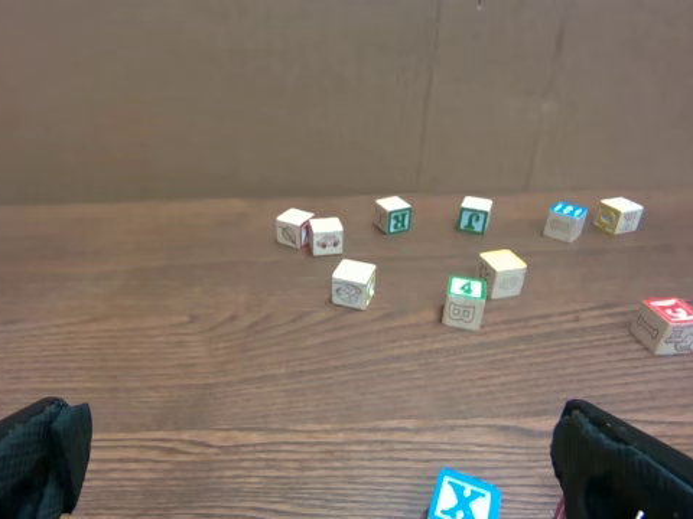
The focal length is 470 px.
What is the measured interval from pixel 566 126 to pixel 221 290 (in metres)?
0.475

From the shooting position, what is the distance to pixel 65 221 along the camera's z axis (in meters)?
0.538

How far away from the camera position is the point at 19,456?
0.072 m

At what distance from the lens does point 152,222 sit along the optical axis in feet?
1.766

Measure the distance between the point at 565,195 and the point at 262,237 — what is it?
40.2 cm

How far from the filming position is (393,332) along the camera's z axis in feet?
1.250

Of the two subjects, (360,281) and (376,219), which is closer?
(360,281)

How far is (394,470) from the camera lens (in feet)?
0.894

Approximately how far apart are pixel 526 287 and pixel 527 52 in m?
0.296

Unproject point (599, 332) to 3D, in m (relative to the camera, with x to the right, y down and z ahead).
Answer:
(0.200, 0.058, 0.390)

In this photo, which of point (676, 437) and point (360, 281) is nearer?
point (676, 437)

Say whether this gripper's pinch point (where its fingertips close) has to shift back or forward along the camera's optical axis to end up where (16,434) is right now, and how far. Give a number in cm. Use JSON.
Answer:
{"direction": "back", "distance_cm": 2.3}

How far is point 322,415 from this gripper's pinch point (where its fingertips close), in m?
0.221

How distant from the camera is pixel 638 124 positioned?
2.035 feet

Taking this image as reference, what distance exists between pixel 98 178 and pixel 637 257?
644 millimetres

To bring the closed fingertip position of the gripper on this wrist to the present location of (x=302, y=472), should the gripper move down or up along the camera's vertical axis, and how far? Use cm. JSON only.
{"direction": "down", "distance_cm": 8.9}

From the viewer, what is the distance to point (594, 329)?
1.289 ft

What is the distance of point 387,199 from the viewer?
532mm

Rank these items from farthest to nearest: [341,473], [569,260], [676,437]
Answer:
[569,260]
[676,437]
[341,473]

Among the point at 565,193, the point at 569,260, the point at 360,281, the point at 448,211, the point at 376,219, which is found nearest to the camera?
the point at 360,281

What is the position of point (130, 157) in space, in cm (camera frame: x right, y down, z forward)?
(-28.4, -13.4, 59.2)

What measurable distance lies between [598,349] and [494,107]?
0.336 metres

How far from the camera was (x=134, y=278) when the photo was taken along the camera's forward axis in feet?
1.426

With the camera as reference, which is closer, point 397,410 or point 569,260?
point 397,410

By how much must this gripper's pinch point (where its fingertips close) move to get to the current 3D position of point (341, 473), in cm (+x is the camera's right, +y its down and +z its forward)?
(0.6, 8.9, 17.5)

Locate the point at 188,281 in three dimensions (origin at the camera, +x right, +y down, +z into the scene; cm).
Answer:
(-15.0, 2.1, 43.3)

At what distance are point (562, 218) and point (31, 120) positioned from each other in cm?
64.3
